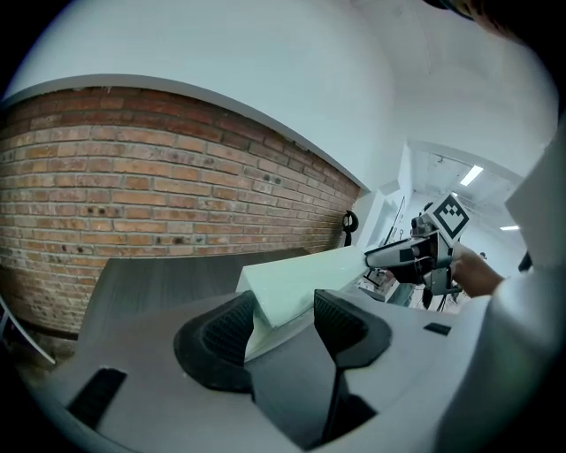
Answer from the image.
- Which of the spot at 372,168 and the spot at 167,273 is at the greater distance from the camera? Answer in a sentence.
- The spot at 372,168 is farther.
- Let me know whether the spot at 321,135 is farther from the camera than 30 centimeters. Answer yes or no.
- yes
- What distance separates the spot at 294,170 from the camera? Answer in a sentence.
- The camera is 75.4 centimeters from the spot at 294,170.
